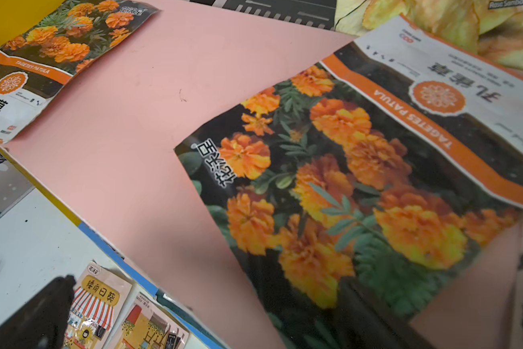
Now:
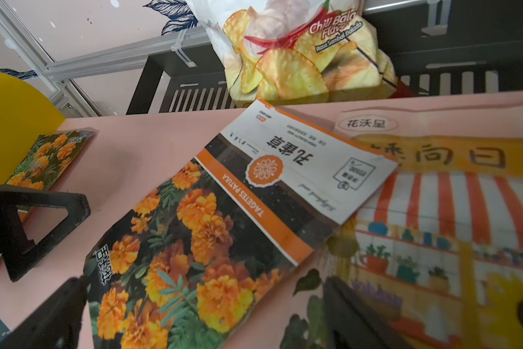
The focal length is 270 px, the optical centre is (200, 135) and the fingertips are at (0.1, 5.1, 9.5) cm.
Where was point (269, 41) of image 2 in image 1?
out of view
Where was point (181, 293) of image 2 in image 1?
[352, 217]
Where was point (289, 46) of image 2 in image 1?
out of view
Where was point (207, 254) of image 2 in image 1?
[376, 177]
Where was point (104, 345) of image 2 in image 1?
[253, 261]
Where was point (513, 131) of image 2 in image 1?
out of view
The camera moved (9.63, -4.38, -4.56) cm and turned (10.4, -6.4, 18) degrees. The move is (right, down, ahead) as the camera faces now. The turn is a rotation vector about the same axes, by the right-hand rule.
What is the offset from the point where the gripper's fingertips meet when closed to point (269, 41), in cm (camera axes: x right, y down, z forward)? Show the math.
In image 1: out of view, so can't triangulate
Estimated depth ≈ 22.1 cm
Right of the camera ≈ 5.7 cm
Down from the camera ≈ -7.2 cm
From the fingertips = (right, down, depth) − fingertips = (5.7, -7.2, 22.1) − (0.1, 5.1, 9.5) = (5.6, -12.3, 12.6) cm
Between the fingers? no
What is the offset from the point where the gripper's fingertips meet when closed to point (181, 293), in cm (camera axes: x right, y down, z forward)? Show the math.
In image 1: (352, 217)
Lens distortion: small
Corrected for the turn = (352, 217) rotated by (-10.4, 6.4, -18) degrees = (435, 217)
Disparity in x = 435 − 181 = 254 px
Pixels from centre = 435 − 200 = 235 px
Depth = (focal length × move right − pixels from centre × move ahead) ÷ disparity = (270 × 9.63 − 235 × (-4.56)) ÷ 254 = (2600.1 − (-1071.6)) ÷ 254 = 3671.7 ÷ 254 = 14.5 cm
Right of the camera ≈ -1.0 cm
Down from the camera ≈ 8.0 cm
From the fingertips = (right, down, depth) − fingertips = (-1.0, 8.0, 14.5) − (0.1, 5.1, 9.5) = (-1.1, 2.9, 5.0) cm
Between the fingers? no
